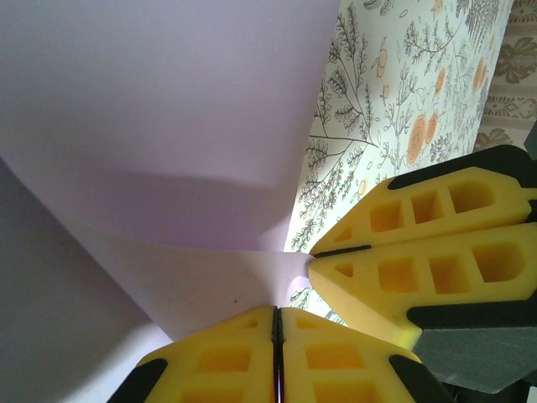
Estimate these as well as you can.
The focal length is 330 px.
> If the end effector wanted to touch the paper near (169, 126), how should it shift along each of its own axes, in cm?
Left by 2.7 centimeters / up by 5.4 centimeters / forward by 0.9 centimeters.
